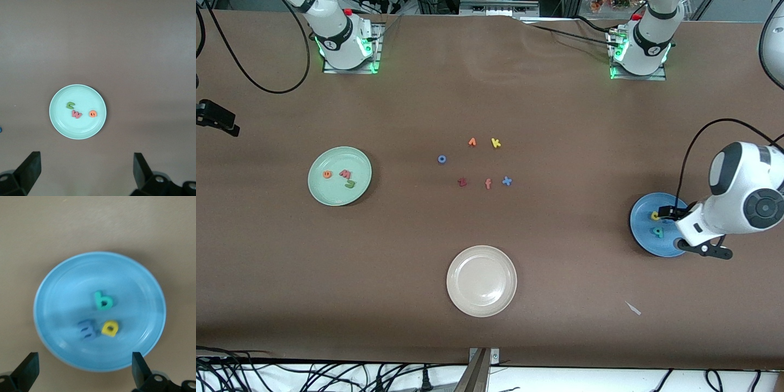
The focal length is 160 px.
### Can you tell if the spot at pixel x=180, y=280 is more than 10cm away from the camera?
yep

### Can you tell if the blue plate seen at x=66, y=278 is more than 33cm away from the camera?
nope

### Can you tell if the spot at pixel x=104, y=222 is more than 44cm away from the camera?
nope

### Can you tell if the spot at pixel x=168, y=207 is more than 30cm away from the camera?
nope

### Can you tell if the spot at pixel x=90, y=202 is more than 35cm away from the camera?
nope

